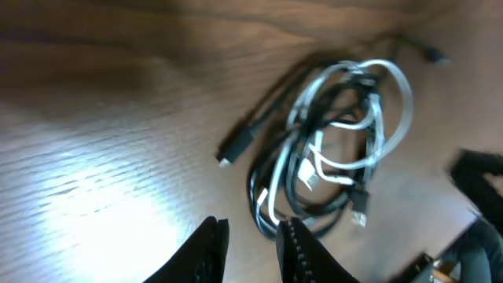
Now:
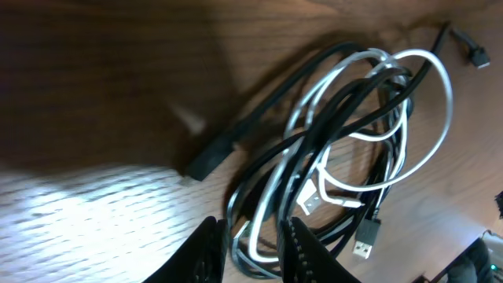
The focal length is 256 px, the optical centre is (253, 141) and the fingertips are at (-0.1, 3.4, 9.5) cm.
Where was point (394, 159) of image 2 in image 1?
[373, 140]
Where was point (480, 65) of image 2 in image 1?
[436, 61]
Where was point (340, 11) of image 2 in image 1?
[317, 38]
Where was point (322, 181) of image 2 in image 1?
[318, 162]
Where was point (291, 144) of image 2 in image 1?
[291, 133]
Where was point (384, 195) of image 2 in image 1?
[372, 171]
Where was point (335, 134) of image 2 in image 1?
[321, 124]
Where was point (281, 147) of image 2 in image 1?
[284, 137]
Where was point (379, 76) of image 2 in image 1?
[350, 81]
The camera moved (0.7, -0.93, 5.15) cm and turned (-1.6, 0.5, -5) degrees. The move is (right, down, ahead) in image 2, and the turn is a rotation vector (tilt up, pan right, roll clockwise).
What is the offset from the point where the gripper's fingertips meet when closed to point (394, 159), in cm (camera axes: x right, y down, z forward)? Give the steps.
Match in image 1: (373, 140)
Lens distortion: small
Without the rotation = (373, 140) rotated by (1.6, -0.5, 5) degrees = (370, 143)
Disparity in x = 370 - 394 = -24 px
Pixels from centre = 370 - 253 = 117 px
Depth = (focal length × move right - pixels from centre × move ahead) / disparity = (256 × 0.7 - 117 × 5.15) / (-24) = (179.2 - 602.55) / (-24) = -423.35 / (-24) = 17.6 cm
Right of the camera = (x - centre x) × depth / focal length = (394 - 253) × 17.6 / 256 = 9.7 cm
Down from the camera = (y - centre y) × depth / focal length = (159 - 141) × 17.6 / 256 = 1.2 cm
From the fingertips = (right, down, depth) - fingertips = (9.7, 1.2, 17.6) - (-0.1, 3.4, 9.5) = (9.8, -2.2, 8.1) cm
Would the fingertips close on that exact spot? no
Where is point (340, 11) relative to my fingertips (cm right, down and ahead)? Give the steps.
Match in image 1: (317, 38)
Lens distortion: small
Without the rotation = (317, 38) rotated by (1.6, -0.5, 5) degrees = (324, 36)
Disparity in y = 36 - 11 = 25 px
Pixels from centre = 36 - 141 = -105 px
Depth = (focal length × move down - pixels from centre × move ahead) / disparity = (256 × (-0.93) - (-105) × 5.15) / 25 = (-238.08 - (-540.75)) / 25 = 302.67 / 25 = 12.1 cm
Right of the camera = (x - centre x) × depth / focal length = (340 - 253) × 12.1 / 256 = 4.1 cm
Down from the camera = (y - centre y) × depth / focal length = (11 - 141) × 12.1 / 256 = -6.1 cm
From the fingertips = (right, down, depth) - fingertips = (4.1, -6.1, 12.1) - (-0.1, 3.4, 9.5) = (4.2, -9.5, 2.6) cm
Would the fingertips close on that exact spot? no
